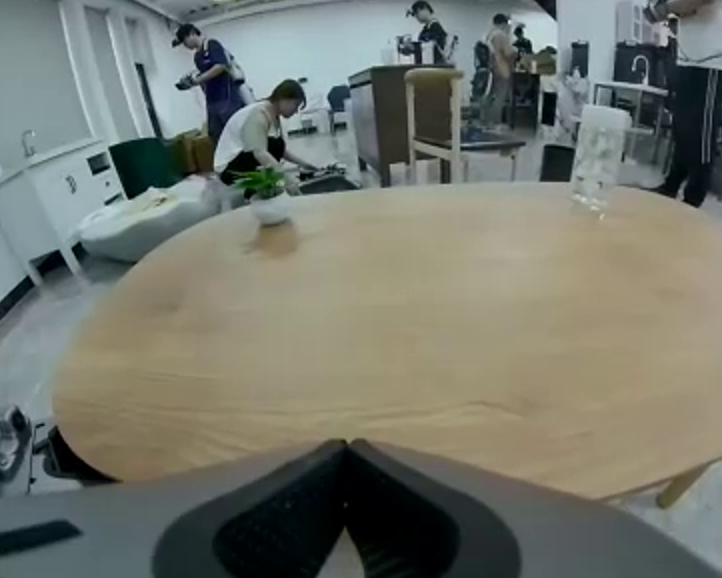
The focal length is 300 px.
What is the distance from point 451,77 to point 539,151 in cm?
260.3

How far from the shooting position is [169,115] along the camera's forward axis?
3868 mm

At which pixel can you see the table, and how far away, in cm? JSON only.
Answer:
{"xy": [455, 311], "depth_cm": 24.7}

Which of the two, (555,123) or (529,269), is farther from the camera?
(555,123)

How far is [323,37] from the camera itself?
377.3 cm

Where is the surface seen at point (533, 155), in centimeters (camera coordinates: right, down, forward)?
(170.2, -132.3, 264.3)

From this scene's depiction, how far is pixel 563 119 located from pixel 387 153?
119.59 inches

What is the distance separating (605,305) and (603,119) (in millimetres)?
307

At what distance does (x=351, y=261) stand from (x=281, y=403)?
0.592 feet

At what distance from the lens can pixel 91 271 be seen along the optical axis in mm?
1547

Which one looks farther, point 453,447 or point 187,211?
point 187,211

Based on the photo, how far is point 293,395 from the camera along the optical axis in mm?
193

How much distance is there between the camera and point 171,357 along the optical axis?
0.754 ft

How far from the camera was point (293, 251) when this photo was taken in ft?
1.188

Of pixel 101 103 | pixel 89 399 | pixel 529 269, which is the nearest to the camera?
pixel 89 399

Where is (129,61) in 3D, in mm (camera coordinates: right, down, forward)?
(-3064, -3067, 2845)

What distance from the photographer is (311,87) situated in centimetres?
422.6

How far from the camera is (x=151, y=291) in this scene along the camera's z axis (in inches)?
12.79
